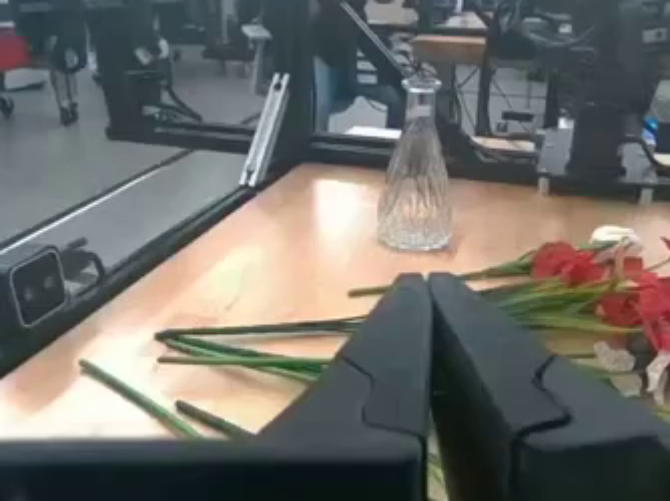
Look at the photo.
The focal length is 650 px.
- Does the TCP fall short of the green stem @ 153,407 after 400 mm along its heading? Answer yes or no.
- no
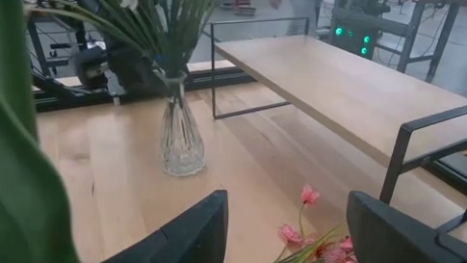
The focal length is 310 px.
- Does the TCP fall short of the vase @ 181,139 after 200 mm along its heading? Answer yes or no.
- yes
